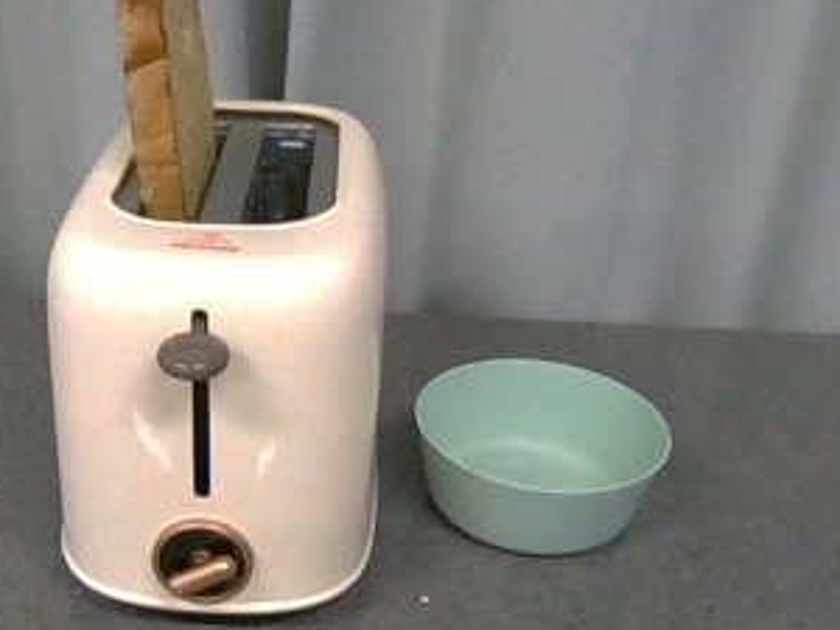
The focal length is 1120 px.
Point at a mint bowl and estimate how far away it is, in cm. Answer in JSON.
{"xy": [541, 455], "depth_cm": 58.2}
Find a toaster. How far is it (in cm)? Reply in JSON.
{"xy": [219, 337], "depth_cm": 37.9}
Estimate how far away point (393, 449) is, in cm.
59.5
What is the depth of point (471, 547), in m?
0.520
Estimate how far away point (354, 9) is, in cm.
61.7
